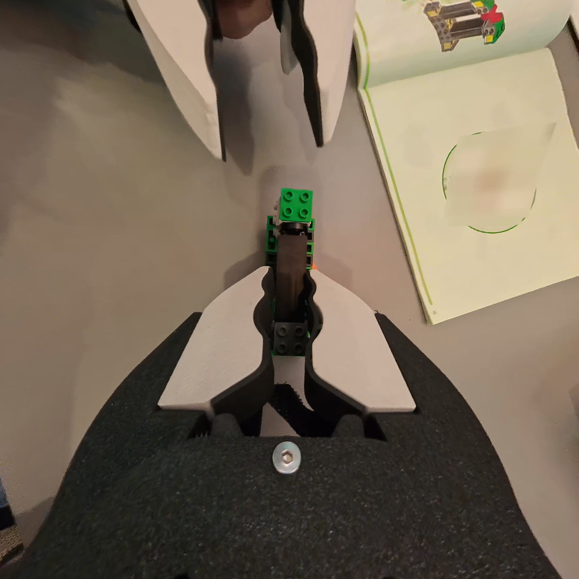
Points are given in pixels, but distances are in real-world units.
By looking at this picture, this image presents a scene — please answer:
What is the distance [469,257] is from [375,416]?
7.72 inches

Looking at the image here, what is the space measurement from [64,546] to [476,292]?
0.251m

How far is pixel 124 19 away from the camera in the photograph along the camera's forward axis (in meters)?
0.182

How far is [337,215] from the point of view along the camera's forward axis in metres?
0.193

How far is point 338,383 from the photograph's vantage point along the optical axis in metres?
0.068

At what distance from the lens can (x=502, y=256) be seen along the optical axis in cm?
20.2

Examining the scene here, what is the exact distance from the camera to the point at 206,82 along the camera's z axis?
9.3 centimetres

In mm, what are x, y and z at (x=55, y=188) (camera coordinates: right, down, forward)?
(-168, -72, 174)

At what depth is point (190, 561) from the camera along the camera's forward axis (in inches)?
1.48

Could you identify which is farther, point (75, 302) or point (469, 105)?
point (469, 105)

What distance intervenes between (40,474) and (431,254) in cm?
32.8

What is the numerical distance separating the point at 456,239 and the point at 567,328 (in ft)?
0.407

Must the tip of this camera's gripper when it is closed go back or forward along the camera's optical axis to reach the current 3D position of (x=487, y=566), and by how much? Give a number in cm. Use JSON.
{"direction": "back", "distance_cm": 10.6}

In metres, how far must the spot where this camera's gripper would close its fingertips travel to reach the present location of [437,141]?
0.175

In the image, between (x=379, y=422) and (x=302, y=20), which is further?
(x=302, y=20)

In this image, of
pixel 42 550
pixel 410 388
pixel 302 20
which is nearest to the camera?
pixel 42 550

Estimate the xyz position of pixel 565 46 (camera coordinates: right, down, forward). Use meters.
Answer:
(0.244, -0.215, 0.215)

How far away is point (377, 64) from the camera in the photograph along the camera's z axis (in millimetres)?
185

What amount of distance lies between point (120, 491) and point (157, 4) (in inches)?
5.61

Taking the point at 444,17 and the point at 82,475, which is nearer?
the point at 82,475

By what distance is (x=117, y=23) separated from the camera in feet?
0.594

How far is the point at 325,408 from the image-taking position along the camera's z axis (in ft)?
0.234

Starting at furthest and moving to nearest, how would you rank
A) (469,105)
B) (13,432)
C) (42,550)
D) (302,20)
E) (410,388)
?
(469,105) → (13,432) → (302,20) → (410,388) → (42,550)

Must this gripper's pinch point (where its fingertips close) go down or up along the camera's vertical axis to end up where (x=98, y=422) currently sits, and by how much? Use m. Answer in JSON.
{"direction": "down", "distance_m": 0.042}

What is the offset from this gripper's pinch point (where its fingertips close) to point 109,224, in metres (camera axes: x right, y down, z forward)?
(-0.131, -0.038, 0.033)

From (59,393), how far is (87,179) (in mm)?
153

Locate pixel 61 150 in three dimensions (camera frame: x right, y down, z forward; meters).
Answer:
(-0.165, -0.100, 0.175)
